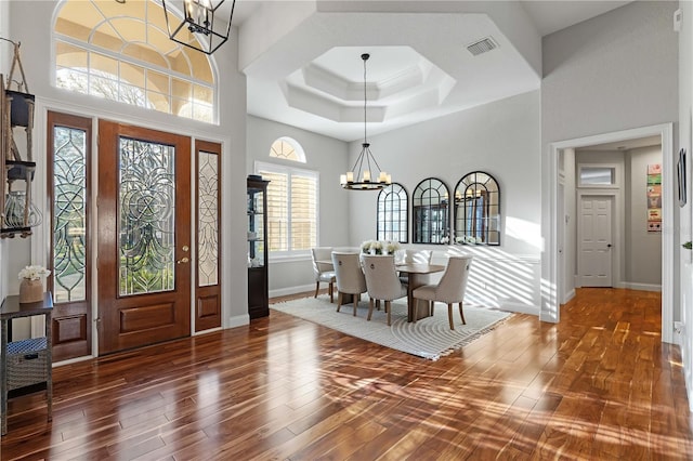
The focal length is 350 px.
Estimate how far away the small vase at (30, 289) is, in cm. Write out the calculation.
Edges: (19, 291), (43, 291)
Physical size ~ 18.0 cm
Size in pixels = 43 - 19 = 24 px
Depth = focal length * physical size / size in pixels = 350 * 18.0 / 24 = 262.5 cm
